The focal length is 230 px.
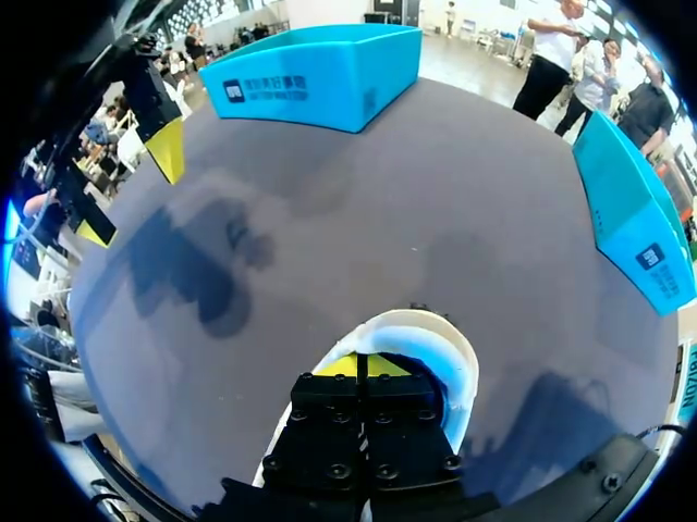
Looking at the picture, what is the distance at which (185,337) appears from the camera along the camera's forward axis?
0.599 ft

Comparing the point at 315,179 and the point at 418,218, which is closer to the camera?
the point at 418,218

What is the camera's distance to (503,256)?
21.1 cm

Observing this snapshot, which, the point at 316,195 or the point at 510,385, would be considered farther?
the point at 316,195

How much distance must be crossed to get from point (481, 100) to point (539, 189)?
28.3cm

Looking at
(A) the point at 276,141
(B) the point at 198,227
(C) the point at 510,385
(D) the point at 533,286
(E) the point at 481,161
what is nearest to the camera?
(C) the point at 510,385

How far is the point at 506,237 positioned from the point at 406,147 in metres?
0.17

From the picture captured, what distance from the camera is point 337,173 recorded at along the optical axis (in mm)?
259

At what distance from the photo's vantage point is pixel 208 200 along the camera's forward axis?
10.03 inches

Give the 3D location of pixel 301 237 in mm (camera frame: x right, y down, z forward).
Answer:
(-63, -30, 224)

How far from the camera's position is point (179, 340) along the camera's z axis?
180 millimetres

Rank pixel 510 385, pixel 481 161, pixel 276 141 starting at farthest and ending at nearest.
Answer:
pixel 276 141, pixel 481 161, pixel 510 385

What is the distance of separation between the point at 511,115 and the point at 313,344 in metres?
0.57

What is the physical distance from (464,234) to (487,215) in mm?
45

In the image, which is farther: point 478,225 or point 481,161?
point 481,161

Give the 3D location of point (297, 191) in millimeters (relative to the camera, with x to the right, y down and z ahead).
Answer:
(-77, -88, 250)

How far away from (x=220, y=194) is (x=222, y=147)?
0.13 meters

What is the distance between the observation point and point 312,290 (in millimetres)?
202

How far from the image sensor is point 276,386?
0.551 feet

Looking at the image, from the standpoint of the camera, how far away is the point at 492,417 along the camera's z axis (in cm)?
15.0

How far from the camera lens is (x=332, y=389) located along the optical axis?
0.07m

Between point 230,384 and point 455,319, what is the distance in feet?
0.71

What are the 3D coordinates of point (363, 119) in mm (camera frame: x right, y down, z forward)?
(-1, -213, 279)
